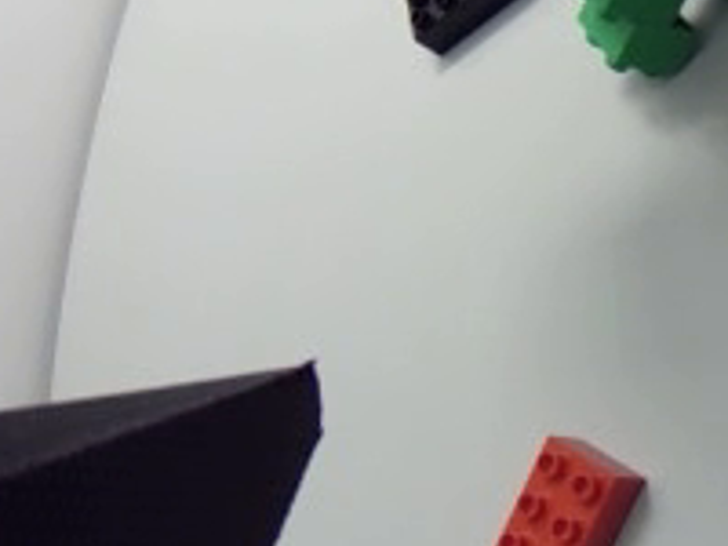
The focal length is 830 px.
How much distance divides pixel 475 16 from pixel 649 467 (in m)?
0.22

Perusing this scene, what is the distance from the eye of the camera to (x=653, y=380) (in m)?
0.27

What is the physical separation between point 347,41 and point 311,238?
118mm

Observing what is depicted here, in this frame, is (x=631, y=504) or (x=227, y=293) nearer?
(x=631, y=504)

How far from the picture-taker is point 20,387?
0.71 meters

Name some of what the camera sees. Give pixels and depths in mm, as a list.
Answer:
- red oblong brick [558,533]: 257 mm

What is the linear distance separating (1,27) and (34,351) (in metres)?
0.31

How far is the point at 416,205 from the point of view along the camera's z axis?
1.244ft

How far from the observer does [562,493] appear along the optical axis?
262mm

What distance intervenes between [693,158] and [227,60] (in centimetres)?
39.0

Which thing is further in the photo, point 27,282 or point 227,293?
point 27,282

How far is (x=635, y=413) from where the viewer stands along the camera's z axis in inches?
10.56

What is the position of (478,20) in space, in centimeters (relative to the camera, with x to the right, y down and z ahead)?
(5.2, -11.8, 37.3)

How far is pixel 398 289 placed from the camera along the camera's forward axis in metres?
0.37

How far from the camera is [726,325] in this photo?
0.25m

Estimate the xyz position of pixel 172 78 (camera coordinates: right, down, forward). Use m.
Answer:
(-0.158, -0.151, 0.646)

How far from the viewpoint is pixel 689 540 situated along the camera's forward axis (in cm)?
24.1

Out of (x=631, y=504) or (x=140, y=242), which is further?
(x=140, y=242)
